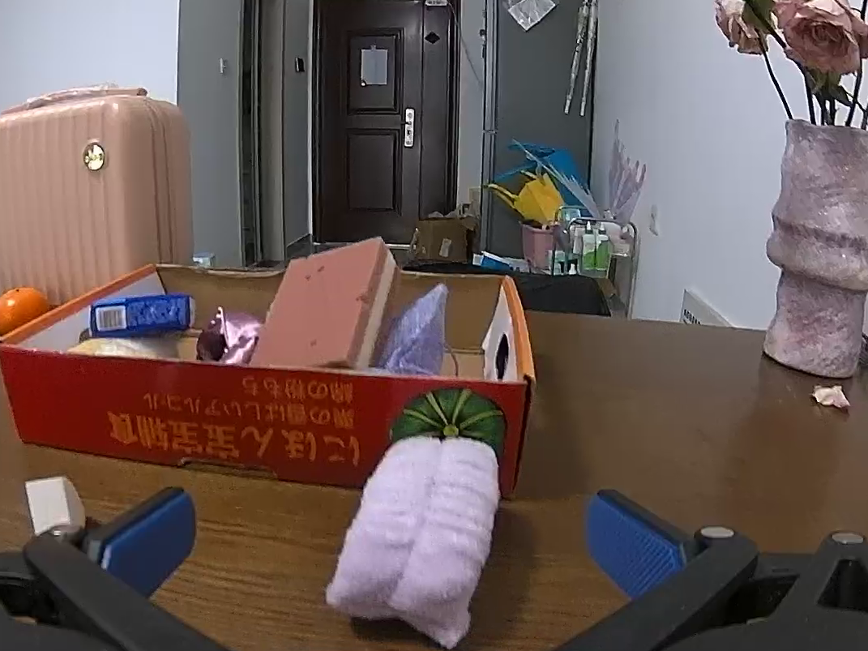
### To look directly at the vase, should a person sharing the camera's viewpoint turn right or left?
right

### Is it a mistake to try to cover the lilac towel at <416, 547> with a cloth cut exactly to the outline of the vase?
no

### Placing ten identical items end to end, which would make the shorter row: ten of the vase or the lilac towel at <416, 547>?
the lilac towel

